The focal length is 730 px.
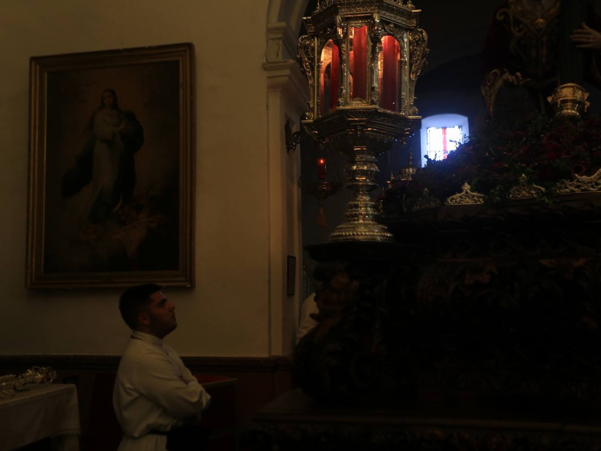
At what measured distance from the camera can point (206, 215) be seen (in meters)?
5.93

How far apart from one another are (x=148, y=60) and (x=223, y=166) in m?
1.12

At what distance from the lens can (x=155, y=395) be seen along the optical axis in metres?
3.49

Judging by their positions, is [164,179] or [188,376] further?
[164,179]

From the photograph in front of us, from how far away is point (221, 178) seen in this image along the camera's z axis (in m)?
5.93

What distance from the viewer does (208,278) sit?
587 centimetres

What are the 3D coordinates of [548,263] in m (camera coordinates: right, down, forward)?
(1.02, 0.16, 3.04)

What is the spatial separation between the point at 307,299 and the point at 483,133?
8.57ft

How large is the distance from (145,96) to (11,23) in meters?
1.51

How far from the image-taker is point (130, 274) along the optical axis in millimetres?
5919

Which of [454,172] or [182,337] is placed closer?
[454,172]

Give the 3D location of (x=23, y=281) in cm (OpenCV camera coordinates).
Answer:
(-235, 47, 621)

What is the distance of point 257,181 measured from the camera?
231 inches

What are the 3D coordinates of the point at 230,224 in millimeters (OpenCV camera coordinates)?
(-559, -6, 5868)

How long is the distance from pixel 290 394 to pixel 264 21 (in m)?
3.55

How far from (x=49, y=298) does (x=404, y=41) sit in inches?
156

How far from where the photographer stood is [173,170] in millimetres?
5968

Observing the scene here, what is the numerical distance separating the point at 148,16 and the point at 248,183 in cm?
171

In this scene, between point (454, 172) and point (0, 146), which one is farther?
point (0, 146)

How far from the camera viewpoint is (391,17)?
3.52m

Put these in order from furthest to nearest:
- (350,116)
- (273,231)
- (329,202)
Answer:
1. (329,202)
2. (273,231)
3. (350,116)

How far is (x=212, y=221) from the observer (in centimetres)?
591

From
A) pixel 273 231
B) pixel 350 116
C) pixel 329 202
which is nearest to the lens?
pixel 350 116
